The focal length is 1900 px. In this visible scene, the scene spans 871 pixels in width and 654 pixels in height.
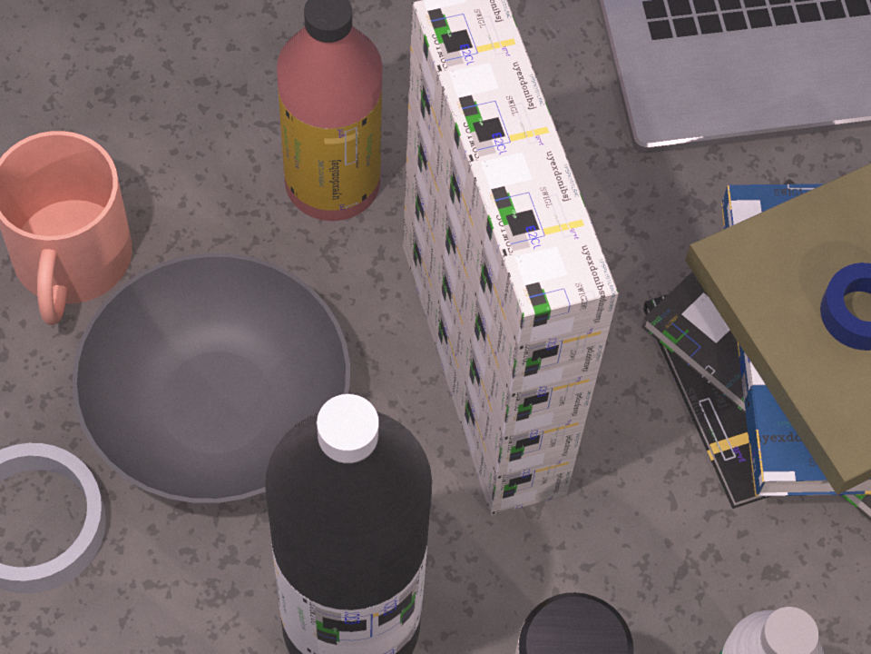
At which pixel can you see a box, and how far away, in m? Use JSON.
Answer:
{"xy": [501, 251], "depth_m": 1.005}

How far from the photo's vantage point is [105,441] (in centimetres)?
122.0

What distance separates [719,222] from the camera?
1.348m

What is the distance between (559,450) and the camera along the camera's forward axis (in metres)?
1.172

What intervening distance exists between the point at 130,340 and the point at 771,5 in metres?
0.542

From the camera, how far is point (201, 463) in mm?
1246

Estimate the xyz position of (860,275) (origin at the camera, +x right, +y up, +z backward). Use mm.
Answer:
(275, 33, -1224)

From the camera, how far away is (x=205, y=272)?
50.21 inches

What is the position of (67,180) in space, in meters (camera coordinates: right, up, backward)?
(-0.254, 0.101, -1.310)

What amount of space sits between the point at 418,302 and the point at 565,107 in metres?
0.195

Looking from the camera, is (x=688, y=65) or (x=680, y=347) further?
(x=688, y=65)

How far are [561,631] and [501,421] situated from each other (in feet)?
0.424

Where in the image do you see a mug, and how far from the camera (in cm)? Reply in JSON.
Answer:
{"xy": [61, 203], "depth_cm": 133.3}

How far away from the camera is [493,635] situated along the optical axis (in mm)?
1205

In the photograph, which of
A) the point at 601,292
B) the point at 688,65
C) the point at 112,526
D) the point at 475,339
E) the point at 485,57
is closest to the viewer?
the point at 601,292

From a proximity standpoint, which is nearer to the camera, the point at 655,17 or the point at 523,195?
the point at 523,195

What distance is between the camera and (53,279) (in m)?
1.270

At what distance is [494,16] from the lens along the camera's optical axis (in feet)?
3.520

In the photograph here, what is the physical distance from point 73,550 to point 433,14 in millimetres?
409
